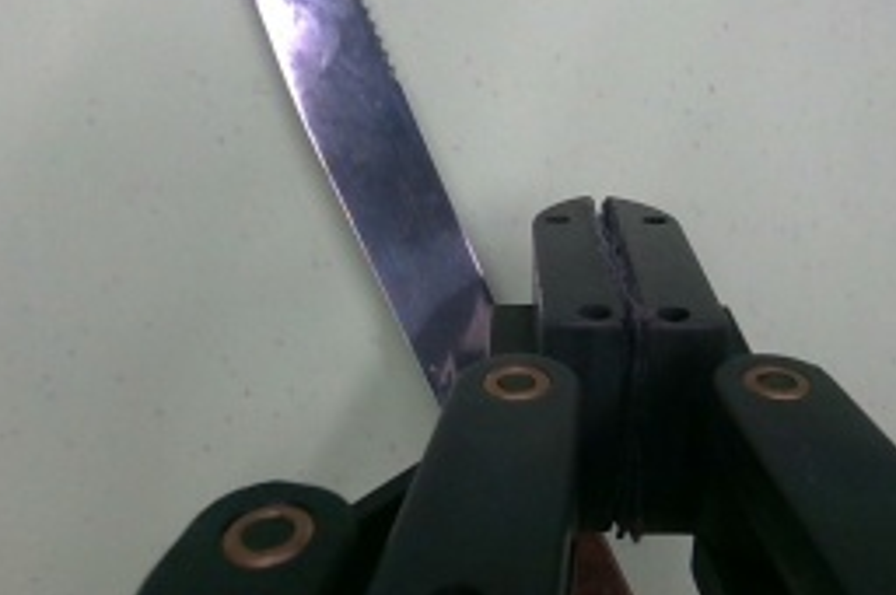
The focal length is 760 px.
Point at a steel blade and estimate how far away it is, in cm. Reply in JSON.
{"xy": [313, 8], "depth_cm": 11.6}
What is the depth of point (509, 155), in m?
0.119
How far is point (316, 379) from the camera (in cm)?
10.7
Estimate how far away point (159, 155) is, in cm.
10.7
